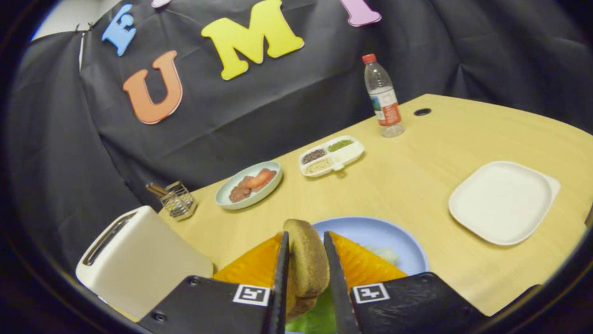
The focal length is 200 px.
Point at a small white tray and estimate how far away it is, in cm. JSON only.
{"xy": [345, 156], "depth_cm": 47.9}
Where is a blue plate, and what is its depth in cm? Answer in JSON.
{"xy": [368, 230], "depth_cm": 22.1}
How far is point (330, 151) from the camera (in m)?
0.547
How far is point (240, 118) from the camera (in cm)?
74.8
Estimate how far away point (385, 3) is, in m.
0.684
